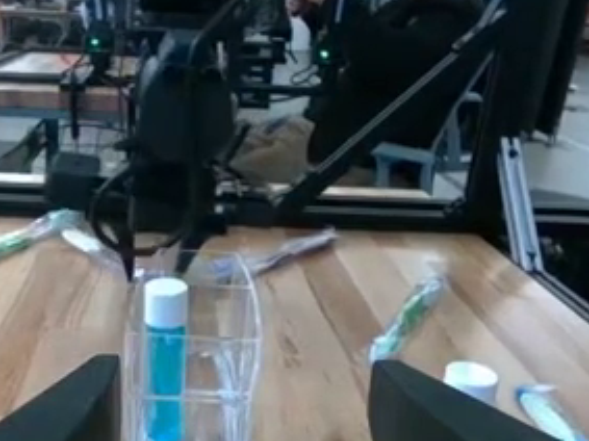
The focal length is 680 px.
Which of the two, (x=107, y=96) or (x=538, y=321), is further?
(x=107, y=96)

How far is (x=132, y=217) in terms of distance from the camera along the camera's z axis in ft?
1.55

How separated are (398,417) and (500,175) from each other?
732 mm

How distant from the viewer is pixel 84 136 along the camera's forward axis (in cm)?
186.0

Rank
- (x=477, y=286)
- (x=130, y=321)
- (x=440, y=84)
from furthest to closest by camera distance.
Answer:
(x=440, y=84)
(x=477, y=286)
(x=130, y=321)

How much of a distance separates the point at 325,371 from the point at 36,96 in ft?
5.04

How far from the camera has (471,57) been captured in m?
0.77

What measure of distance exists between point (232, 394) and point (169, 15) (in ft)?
0.84

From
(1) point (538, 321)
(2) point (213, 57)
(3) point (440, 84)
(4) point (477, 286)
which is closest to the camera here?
(2) point (213, 57)

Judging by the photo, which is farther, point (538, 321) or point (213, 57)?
point (538, 321)

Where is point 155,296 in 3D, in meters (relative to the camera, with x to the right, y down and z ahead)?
(-0.073, 0.039, 0.344)

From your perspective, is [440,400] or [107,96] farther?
[107,96]

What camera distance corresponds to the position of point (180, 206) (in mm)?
465

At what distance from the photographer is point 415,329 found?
559mm

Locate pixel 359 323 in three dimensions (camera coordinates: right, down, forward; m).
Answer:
(0.051, 0.085, 0.560)

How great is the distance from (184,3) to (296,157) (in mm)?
1624

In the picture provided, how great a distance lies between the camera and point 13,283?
554mm

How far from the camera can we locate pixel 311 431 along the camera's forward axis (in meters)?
0.41

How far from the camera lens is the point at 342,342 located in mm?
524

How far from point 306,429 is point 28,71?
5.753 ft

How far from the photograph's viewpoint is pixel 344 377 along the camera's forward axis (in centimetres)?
47.5

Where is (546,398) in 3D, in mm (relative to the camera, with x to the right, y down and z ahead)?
(169, 122, 478)

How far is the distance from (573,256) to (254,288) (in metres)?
0.43
